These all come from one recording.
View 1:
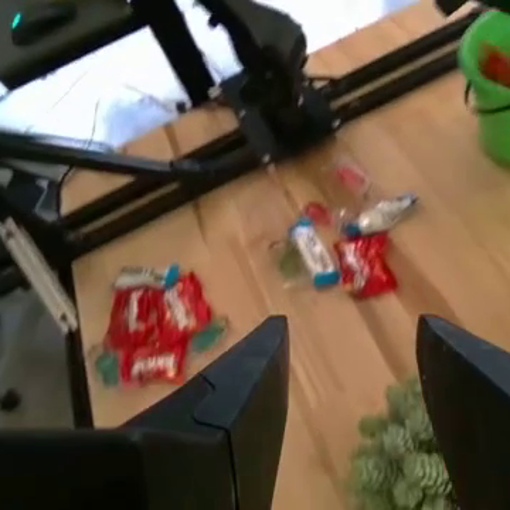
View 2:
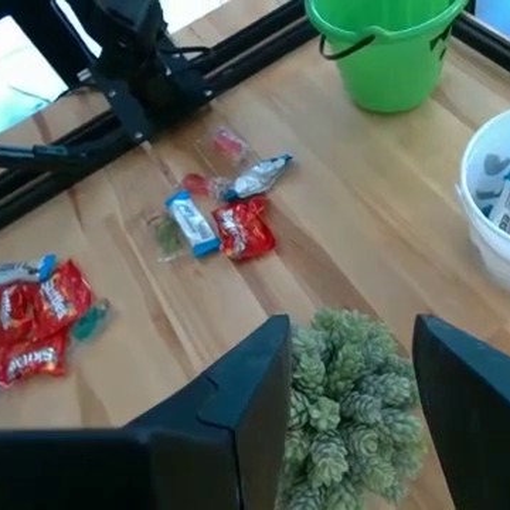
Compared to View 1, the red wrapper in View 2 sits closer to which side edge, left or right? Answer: left
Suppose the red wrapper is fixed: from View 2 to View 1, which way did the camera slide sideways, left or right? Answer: left
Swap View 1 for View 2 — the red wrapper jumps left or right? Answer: left
